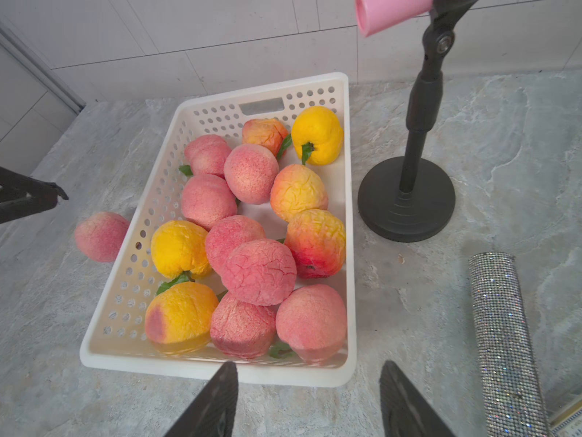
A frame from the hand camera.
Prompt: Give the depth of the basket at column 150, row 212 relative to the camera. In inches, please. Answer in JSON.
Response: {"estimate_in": 12.2}

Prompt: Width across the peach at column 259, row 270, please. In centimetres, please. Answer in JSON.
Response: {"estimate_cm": 6.2}

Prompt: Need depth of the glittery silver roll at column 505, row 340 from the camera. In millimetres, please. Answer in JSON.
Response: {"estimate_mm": 201}

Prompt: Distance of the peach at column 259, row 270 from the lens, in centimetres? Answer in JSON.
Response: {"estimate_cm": 20.6}

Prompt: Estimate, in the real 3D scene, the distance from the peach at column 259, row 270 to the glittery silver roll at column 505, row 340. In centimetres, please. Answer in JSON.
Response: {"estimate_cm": 21.0}

